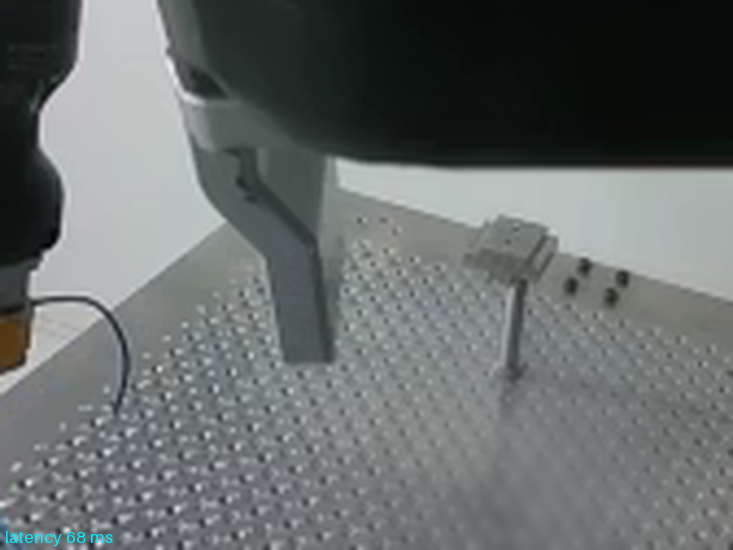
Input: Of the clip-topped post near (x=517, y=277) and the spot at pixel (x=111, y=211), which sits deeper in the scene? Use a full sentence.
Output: Between the clip-topped post near (x=517, y=277) and the spot at pixel (x=111, y=211), the object deeper in the scene is the spot at pixel (x=111, y=211).
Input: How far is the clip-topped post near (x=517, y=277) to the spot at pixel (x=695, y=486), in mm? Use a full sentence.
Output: The Euclidean distance from the clip-topped post near (x=517, y=277) to the spot at pixel (x=695, y=486) measures 165mm.
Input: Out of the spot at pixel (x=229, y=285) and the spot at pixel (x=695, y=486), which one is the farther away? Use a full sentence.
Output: Of the spot at pixel (x=229, y=285) and the spot at pixel (x=695, y=486), the one sitting further away is the spot at pixel (x=229, y=285).
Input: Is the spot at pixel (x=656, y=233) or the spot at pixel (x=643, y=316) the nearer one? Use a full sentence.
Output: In this photo, of the spot at pixel (x=656, y=233) and the spot at pixel (x=643, y=316), the one closer to the camera is the spot at pixel (x=643, y=316).
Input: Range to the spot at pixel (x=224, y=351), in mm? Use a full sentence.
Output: The image puts the spot at pixel (x=224, y=351) at a depth of 849mm.
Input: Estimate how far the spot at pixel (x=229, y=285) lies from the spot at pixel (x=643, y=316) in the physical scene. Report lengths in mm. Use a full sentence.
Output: The actual distance between the spot at pixel (x=643, y=316) and the spot at pixel (x=229, y=285) is close to 285mm.
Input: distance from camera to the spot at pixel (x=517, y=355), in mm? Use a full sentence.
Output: Judging by eye, the spot at pixel (x=517, y=355) is 832mm from the camera.
